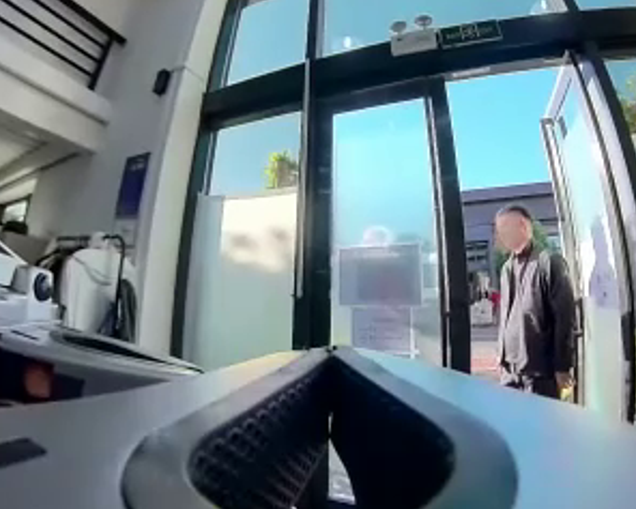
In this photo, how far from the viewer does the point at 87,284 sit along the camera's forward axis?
1812 millimetres

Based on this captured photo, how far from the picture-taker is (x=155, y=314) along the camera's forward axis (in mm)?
2172

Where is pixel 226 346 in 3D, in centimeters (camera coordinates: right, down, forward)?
(-62.2, 64.5, 223.0)

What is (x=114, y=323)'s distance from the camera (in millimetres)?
1855

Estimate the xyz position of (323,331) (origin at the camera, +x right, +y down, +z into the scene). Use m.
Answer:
(0.030, 0.461, 1.954)

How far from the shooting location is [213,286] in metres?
2.33

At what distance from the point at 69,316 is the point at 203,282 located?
3.041 ft

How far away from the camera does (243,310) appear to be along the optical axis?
86.57 inches

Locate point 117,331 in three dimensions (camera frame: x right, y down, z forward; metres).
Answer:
(-1.208, 0.509, 1.842)

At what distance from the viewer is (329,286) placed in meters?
1.98

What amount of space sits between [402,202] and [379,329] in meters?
0.73

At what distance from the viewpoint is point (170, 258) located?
2.30 m

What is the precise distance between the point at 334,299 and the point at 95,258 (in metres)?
1.52

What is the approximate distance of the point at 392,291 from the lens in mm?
1814

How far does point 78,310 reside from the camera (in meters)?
1.75
